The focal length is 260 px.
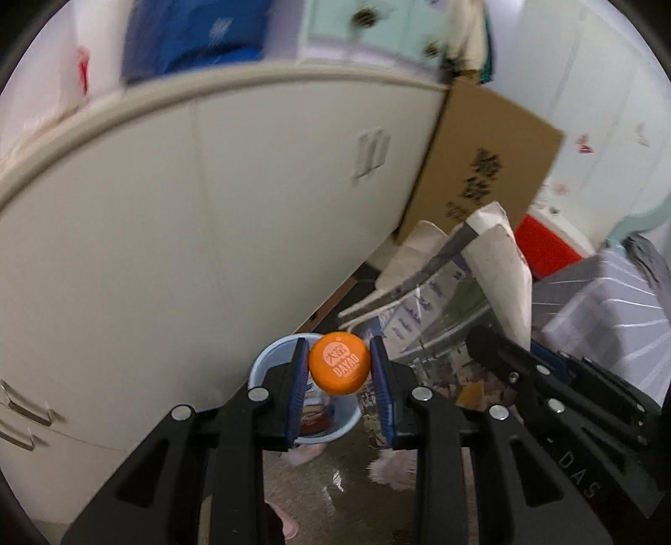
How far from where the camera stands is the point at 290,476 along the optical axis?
56.4 cm

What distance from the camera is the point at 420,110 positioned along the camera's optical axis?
23.94 inches

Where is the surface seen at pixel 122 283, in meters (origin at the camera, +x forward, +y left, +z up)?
(0.200, 0.225, -0.003)

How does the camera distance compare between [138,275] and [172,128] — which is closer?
[172,128]

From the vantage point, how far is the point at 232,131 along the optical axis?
0.224m

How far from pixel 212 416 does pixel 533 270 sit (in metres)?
1.605

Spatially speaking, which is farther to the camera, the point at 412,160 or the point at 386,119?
the point at 412,160

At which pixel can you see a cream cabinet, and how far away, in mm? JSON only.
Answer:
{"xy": [168, 218], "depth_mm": 220}

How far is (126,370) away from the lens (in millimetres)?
246

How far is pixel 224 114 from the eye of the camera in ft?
0.663

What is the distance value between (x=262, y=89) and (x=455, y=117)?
800 mm

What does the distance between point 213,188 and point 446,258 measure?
24.8 cm

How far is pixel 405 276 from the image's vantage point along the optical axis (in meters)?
0.164

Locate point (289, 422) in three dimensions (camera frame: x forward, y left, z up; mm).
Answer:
(74, 16, -46)

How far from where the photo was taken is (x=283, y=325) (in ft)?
2.204

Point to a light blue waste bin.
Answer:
[269, 363]

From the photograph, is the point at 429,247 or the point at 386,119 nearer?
the point at 429,247

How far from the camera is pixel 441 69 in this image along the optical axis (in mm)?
754

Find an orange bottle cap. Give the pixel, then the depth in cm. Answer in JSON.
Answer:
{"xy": [339, 368], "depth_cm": 11.1}

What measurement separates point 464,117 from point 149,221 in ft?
3.123
